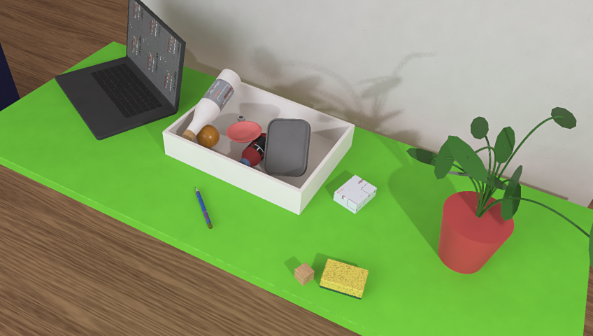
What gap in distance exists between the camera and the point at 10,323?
1.935m

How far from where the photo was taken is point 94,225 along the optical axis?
7.541ft

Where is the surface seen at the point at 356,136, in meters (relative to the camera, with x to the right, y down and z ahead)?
(0.169, -0.090, 1.478)

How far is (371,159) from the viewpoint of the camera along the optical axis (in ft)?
4.618

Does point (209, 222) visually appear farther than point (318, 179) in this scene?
No

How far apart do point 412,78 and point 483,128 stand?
1.540 ft

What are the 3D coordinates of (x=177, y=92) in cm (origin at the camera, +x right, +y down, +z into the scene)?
(-32.9, -21.1, 145.3)

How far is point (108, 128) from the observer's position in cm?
141.3

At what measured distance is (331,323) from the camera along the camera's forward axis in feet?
6.636

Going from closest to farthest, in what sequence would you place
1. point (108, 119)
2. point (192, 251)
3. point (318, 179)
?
point (192, 251)
point (318, 179)
point (108, 119)

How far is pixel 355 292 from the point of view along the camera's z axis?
3.512 ft

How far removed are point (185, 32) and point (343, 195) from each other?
85.8 centimetres

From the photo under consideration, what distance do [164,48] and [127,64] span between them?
252 millimetres

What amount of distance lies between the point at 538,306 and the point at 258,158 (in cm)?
71.8

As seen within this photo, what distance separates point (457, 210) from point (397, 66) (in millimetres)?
519

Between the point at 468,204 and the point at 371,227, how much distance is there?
229mm

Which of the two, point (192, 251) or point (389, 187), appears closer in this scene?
point (192, 251)

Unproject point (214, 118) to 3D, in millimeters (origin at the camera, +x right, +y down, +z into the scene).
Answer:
(-215, -129, 1367)

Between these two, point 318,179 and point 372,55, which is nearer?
point 318,179

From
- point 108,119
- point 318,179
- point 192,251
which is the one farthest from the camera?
point 108,119

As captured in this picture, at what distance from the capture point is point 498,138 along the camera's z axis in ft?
3.249

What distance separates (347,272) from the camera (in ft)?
3.593

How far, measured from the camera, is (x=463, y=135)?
1498 mm
